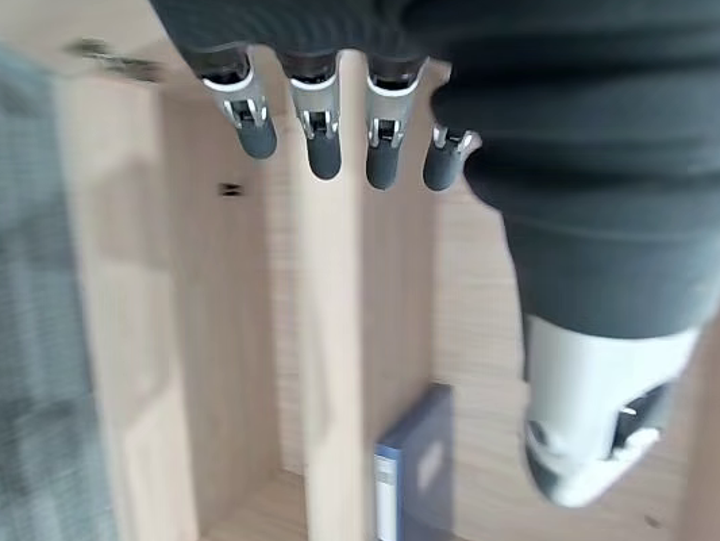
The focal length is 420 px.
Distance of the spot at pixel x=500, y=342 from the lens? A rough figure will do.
26 inches
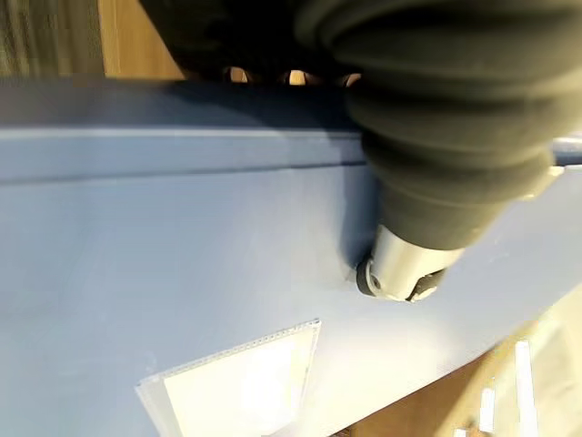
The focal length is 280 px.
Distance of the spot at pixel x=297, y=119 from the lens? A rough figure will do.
3 inches
